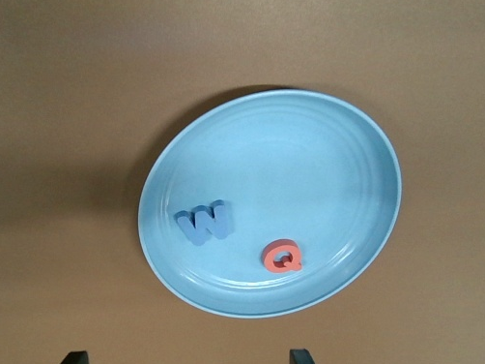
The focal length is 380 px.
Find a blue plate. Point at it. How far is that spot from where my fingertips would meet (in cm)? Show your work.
Where the fingertips would meet: at (190, 358), depth ≈ 16.4 cm
Blue plate: at (271, 204), depth ≈ 29.6 cm
Forward = object depth - fingertip depth = 29.6 - 16.4 = 13.2 cm
Right of the fingertips ≈ 5.5 cm
Down from the fingertips ≈ -7.4 cm
Straight-line distance = sqrt(forward^2 + right^2 + down^2) = sqrt(13.2^2 + 5.5^2 + (-7.4)^2) = 16.1 cm
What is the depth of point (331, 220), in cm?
30.9
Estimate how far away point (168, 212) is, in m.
0.287
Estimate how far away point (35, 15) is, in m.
0.213
